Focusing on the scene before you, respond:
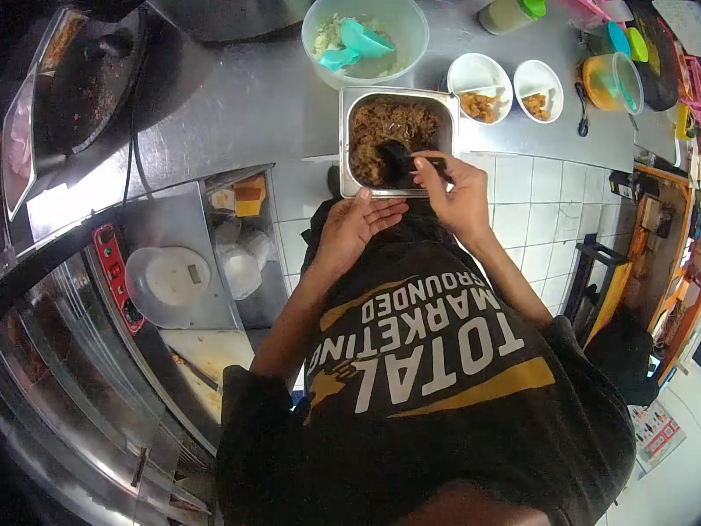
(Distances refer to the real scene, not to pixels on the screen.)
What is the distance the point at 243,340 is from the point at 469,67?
714mm

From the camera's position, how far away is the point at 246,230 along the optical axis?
1.087 meters

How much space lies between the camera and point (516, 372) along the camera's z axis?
0.192 meters

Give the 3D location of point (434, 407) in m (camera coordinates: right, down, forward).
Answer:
(0.067, 0.120, 0.192)

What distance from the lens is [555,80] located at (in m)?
0.318

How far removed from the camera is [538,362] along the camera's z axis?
19.4 cm

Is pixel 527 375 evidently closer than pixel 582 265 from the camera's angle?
Yes

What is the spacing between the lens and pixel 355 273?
1.247 ft

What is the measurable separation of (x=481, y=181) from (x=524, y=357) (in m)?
0.202

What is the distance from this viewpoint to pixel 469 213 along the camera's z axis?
289 millimetres

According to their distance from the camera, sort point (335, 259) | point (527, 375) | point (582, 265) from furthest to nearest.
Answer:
point (582, 265) > point (335, 259) > point (527, 375)

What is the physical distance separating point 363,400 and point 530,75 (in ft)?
1.898

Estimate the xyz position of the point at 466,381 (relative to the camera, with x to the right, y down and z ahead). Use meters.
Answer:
(0.100, 0.105, 0.206)

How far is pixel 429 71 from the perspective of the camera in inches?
16.23

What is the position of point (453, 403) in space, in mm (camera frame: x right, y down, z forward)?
(83, 117, 190)

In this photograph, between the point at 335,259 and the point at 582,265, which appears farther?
the point at 582,265

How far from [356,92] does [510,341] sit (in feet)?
1.148

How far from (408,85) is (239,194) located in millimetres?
735

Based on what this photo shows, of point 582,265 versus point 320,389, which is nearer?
point 320,389

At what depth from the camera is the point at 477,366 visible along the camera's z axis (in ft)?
0.701

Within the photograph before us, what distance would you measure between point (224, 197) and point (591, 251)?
7.842 ft

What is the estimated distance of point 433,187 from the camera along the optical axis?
0.998 feet

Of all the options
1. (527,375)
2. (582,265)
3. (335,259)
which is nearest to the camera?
(527,375)
